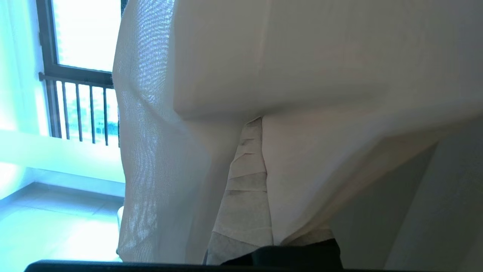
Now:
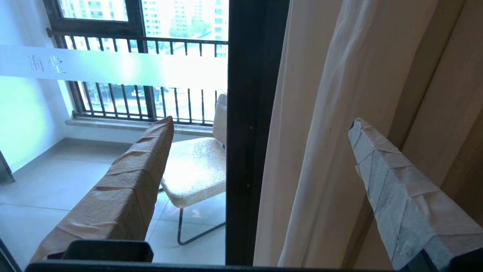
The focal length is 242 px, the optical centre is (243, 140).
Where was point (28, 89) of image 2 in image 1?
[3, 130]
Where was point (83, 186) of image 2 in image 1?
[38, 242]
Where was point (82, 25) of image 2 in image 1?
[74, 72]
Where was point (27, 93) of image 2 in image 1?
[1, 134]
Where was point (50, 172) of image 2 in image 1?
[4, 222]
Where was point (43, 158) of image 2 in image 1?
[2, 205]
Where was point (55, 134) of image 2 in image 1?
[24, 178]
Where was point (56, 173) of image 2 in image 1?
[11, 224]
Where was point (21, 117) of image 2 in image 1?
out of view
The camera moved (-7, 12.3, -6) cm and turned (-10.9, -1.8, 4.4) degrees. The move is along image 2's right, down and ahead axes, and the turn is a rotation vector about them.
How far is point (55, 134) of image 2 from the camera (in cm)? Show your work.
Match in image 1: (24, 178)
Lens distortion: small
Without the rotation = (24, 178) rotated by (10.9, 1.8, -4.4) degrees = (43, 147)
Parallax in y = 147 - 134 = 13 px
Pixels from centre = 147 - 140 = 7 px
Depth = (focal length · move down - pixels from centre · move ahead) / parallax = (242 · 12.3 - 7 · (-6)) / 13 = (2976.6 - (-42)) / 13 = 3018.6 / 13 = 232.2 cm
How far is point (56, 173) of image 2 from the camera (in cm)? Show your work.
Match in image 1: (11, 224)
Lens distortion: small
Without the rotation = (11, 224) rotated by (10.9, 1.8, -4.4) degrees = (41, 189)
Parallax in y = 189 - 173 = 16 px
Pixels from centre = 189 - 140 = 49 px
Depth = (focal length · move down - pixels from centre · move ahead) / parallax = (242 · 12.3 - 49 · (-6)) / 16 = (2976.6 - (-294)) / 16 = 3270.6 / 16 = 204.4 cm
